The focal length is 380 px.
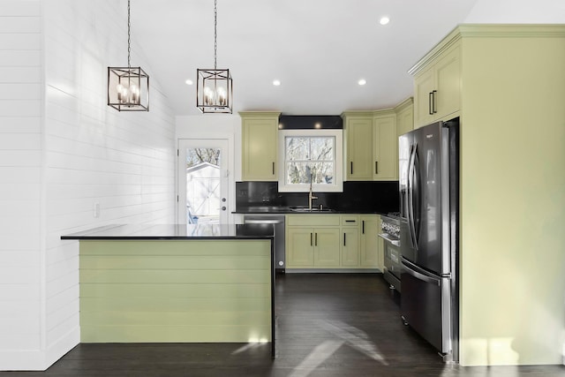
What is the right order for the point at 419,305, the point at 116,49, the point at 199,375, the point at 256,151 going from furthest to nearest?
1. the point at 256,151
2. the point at 116,49
3. the point at 419,305
4. the point at 199,375

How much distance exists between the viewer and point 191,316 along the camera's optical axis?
325 centimetres

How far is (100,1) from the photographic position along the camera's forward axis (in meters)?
3.62

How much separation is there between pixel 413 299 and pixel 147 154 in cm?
352

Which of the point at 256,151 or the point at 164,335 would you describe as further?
the point at 256,151

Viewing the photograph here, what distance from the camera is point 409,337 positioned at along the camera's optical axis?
328cm

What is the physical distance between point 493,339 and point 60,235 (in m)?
3.36

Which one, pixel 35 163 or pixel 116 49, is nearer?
pixel 35 163

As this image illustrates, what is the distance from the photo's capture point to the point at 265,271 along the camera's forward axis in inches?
127

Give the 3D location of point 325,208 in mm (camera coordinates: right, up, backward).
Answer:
(702, -333, -6242)

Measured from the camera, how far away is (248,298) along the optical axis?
323 cm

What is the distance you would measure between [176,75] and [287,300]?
10.8 ft

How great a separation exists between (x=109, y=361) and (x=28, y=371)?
53 centimetres

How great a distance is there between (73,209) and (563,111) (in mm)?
3866

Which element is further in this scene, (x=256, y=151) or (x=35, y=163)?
(x=256, y=151)

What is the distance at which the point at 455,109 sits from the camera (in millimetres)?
2893

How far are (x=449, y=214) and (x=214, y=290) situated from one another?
1998 mm

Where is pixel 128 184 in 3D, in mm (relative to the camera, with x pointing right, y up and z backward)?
(-1689, 48, -4172)

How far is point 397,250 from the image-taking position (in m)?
4.61

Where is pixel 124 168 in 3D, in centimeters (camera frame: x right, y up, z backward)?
(-170, 22, -407)

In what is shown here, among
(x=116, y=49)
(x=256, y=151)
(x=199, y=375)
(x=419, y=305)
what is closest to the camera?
(x=199, y=375)

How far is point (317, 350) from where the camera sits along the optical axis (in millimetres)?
3018

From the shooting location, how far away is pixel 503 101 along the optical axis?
2.81 metres
